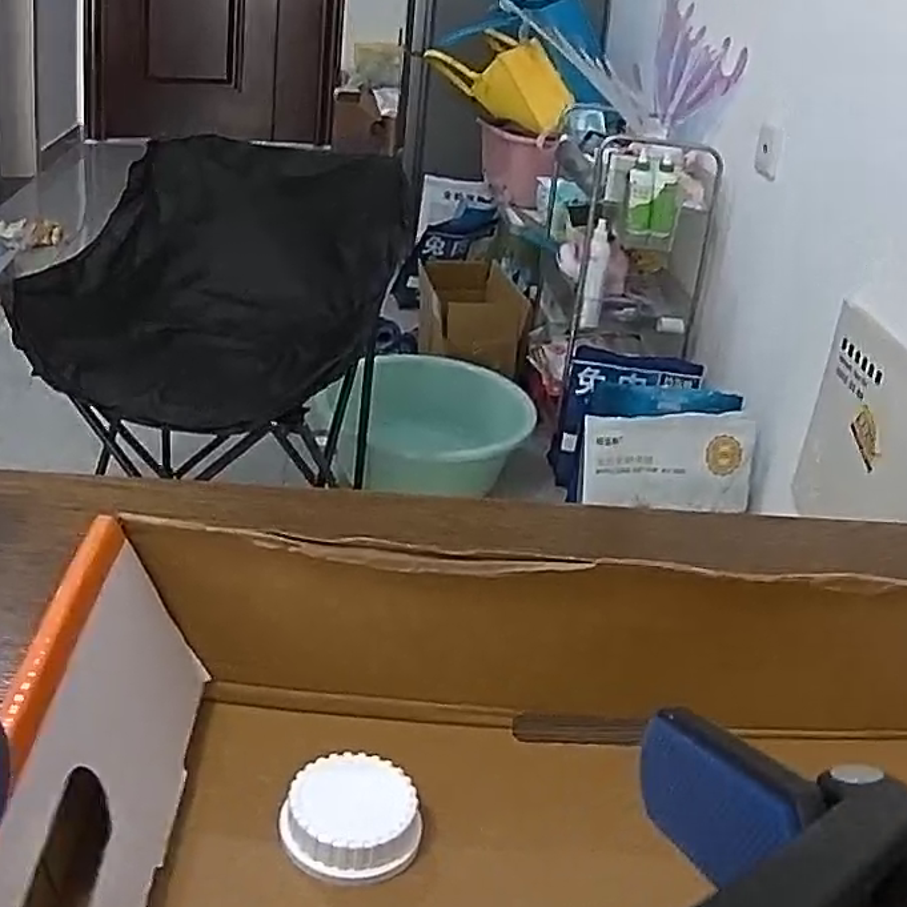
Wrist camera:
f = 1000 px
- Would the cardboard box seen at (x=601, y=611) mostly fit inside a crop of the image's left half?
- No
- A crop window starts centred on the image; to bring it closer to the cardboard box seen at (x=601, y=611), should it slide right or left?
- Right
